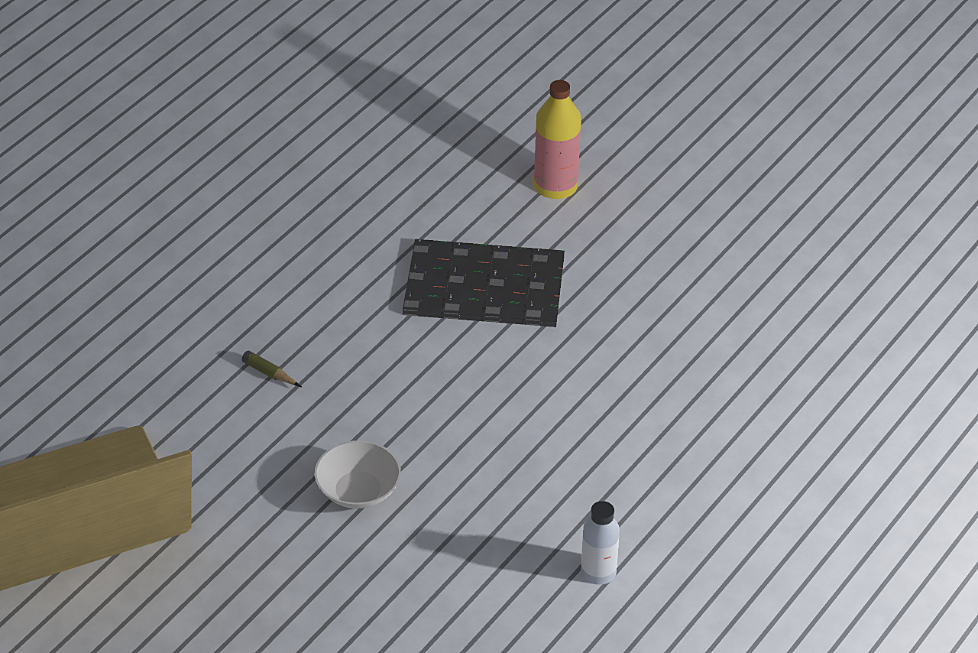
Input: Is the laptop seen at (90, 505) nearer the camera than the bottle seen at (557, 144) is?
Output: Yes.
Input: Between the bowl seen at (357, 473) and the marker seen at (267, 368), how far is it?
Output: 0.23 m.
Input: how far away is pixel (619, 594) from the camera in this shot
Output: 3.41 m.
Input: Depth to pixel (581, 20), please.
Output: 4.29 m.
